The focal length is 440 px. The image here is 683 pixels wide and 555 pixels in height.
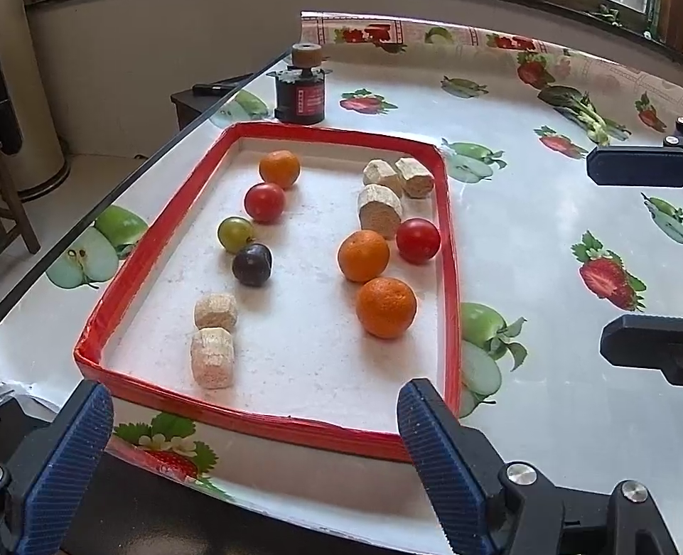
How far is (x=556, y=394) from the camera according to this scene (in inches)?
9.61

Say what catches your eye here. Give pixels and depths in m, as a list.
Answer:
- dark plum (253, 263): 0.276 m
- red-rimmed tray (450, 299): 0.264 m
- table (546, 384): 0.250 m
- green grape (235, 234): 0.298 m
- small dark jar (301, 93): 0.457 m

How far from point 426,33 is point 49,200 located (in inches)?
69.29

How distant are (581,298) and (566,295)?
0.046 feet

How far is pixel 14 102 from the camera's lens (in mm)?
1356

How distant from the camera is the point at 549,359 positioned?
26.4 centimetres

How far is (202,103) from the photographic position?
1217 mm

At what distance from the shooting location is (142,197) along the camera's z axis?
1.083 feet

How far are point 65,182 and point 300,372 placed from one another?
2.022 metres

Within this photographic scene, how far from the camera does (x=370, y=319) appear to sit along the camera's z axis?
0.252 metres

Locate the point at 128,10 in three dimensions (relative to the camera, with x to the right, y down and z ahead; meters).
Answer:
(-0.808, -1.094, 1.373)

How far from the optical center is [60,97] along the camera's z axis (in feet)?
5.495

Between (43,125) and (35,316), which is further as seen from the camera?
(43,125)

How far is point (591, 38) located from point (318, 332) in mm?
1516

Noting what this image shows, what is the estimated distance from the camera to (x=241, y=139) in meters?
0.417

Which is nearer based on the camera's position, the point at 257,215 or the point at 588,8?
the point at 257,215

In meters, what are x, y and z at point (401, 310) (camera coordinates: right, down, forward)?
(0.035, 0.019, 0.249)

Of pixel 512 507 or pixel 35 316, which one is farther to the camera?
pixel 35 316
